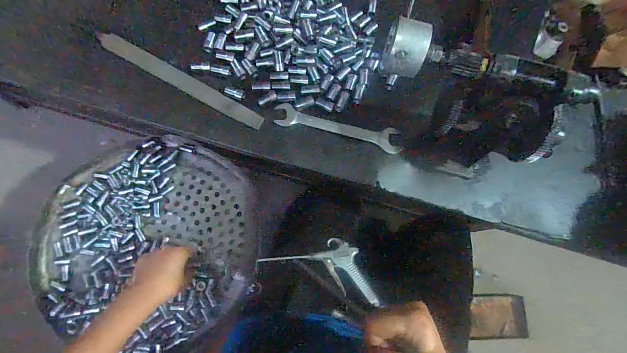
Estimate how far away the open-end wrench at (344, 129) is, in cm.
41.6
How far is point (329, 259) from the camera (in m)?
0.496
